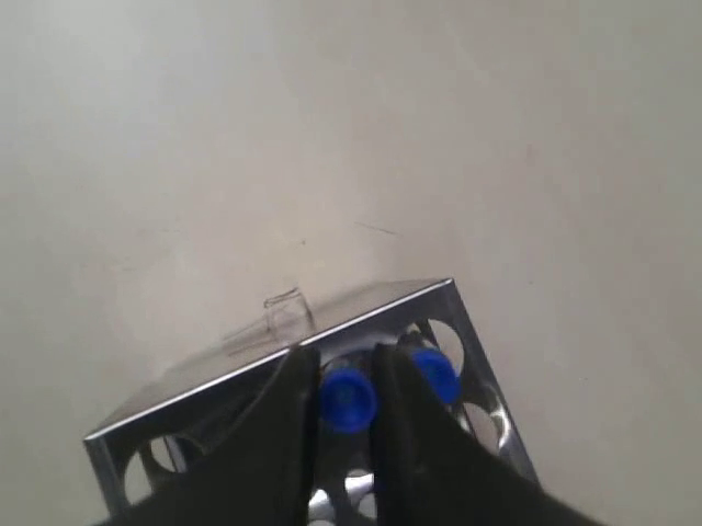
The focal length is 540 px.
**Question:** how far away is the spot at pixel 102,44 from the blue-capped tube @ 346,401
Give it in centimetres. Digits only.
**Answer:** 21

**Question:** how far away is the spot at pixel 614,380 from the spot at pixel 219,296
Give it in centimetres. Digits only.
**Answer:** 19

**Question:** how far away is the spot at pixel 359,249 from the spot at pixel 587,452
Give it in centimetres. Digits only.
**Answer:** 14

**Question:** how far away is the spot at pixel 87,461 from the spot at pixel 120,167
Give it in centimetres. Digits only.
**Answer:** 12

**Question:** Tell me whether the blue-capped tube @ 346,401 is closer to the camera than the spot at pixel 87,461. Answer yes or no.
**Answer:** Yes.

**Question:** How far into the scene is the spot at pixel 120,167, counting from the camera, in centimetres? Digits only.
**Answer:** 23

